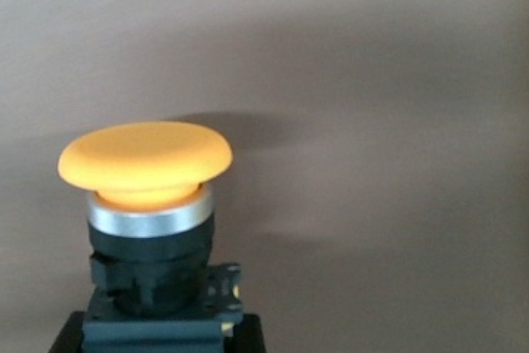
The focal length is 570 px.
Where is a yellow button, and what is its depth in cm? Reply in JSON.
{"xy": [147, 166], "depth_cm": 12.6}
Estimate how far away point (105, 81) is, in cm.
17.5
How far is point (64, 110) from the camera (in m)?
0.178
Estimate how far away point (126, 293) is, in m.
0.131
